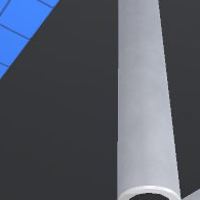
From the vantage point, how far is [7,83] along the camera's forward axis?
1.474 metres

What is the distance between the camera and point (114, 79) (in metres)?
1.439

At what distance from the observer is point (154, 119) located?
651mm

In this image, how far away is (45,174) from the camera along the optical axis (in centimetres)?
191.4

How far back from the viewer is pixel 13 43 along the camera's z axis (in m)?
0.415

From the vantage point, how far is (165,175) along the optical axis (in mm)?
591
